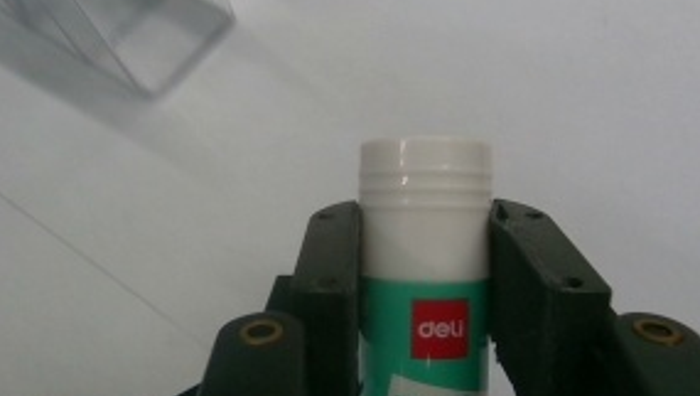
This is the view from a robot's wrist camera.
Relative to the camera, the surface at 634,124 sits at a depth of 22 cm.
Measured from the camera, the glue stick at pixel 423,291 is 8 cm away.
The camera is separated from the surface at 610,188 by 20 cm.
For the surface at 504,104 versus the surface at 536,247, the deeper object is the surface at 504,104.
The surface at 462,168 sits 9 cm from the camera.
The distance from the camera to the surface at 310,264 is 8 cm.
